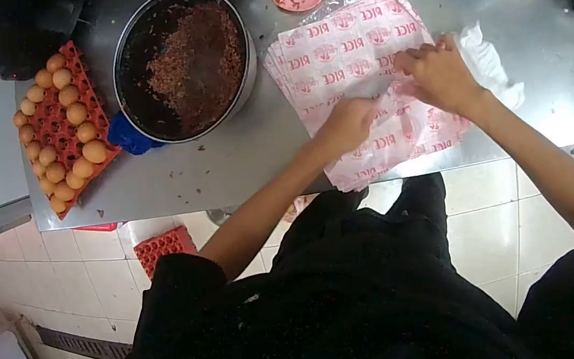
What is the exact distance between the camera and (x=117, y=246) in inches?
62.84

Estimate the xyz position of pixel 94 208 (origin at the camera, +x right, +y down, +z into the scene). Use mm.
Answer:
(-445, 69, 666)

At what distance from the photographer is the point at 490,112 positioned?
1.075 ft

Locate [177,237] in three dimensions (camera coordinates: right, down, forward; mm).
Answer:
(-487, 253, 1397)

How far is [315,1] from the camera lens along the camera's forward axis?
495 mm

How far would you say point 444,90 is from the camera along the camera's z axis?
352mm

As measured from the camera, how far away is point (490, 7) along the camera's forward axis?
17.72 inches

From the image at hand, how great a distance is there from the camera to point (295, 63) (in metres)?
0.53

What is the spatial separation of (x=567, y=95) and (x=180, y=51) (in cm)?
73.0

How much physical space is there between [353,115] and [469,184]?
3.826 ft

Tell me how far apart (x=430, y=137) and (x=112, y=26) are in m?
0.65

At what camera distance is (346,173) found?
1.766 feet

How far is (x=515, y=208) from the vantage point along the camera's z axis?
4.046ft

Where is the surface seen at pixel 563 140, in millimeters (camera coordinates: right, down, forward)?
(514, -68, 462)

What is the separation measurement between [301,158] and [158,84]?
32.6 centimetres

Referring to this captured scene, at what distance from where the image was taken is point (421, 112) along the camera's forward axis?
0.47 metres
